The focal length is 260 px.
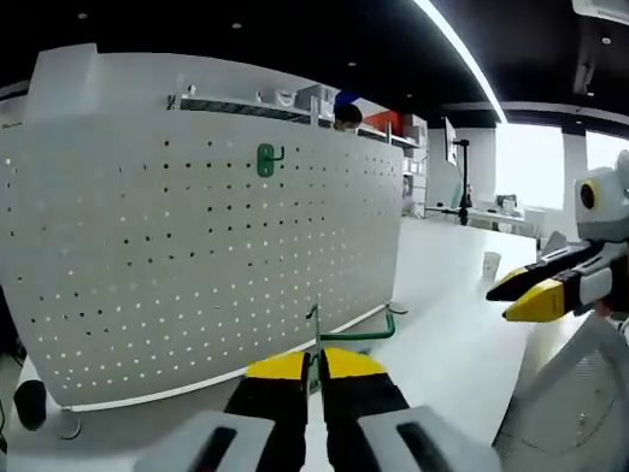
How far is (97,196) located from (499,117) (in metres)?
5.632

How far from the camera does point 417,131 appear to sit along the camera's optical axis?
4.444m

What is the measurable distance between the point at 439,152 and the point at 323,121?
332.3cm

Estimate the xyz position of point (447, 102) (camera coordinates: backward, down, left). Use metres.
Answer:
(-3.956, -2.552, -2.585)

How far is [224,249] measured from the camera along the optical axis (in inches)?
11.88

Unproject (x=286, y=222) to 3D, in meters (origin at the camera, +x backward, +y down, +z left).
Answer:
(-0.354, -0.019, 0.039)

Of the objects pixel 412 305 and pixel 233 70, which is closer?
pixel 412 305

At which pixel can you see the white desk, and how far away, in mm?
(451, 347), 401 mm

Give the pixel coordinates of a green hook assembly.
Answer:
(350,336)

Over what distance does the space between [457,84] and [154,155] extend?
4.623 meters

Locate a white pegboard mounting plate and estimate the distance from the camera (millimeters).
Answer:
[198,249], 279 millimeters

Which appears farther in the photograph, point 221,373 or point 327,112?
point 327,112

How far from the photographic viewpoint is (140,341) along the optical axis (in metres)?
0.240

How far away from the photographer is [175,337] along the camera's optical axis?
27.1cm

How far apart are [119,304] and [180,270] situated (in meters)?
0.088

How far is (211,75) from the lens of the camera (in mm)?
2313

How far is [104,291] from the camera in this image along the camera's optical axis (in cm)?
20.7

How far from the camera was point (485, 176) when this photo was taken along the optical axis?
4534 millimetres

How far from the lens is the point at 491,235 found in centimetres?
143.2

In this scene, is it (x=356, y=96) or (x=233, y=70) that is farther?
(x=356, y=96)
